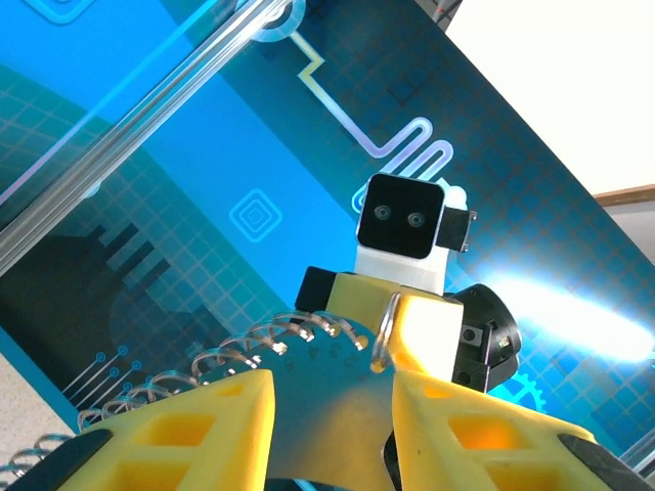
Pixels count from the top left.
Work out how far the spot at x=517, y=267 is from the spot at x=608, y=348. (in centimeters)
21.5 cm
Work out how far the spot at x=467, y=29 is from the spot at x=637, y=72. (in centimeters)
93.1 cm
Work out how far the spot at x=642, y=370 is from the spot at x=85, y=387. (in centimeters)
99.3 cm
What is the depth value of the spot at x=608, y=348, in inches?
27.1 in
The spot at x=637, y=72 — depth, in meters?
1.769 m
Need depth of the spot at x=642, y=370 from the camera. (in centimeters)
68.9 cm
